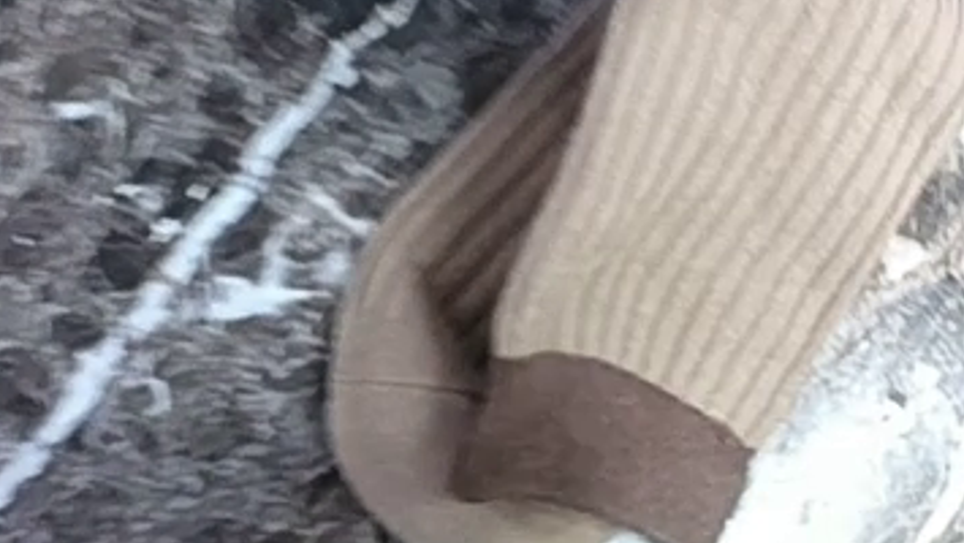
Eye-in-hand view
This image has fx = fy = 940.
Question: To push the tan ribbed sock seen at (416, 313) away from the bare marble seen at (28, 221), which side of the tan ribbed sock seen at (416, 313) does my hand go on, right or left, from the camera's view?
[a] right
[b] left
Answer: [b] left

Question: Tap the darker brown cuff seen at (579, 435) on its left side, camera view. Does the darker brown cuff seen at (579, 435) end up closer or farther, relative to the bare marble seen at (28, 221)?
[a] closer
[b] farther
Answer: [b] farther

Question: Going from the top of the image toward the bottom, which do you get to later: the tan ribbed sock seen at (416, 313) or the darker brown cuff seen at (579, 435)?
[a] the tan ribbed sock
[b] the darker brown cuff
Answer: [b] the darker brown cuff

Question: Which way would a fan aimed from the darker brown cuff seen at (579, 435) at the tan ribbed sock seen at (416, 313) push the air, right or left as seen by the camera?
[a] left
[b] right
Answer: [a] left

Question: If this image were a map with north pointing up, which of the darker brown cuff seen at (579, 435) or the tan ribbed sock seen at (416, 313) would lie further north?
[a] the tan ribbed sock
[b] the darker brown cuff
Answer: [a] the tan ribbed sock

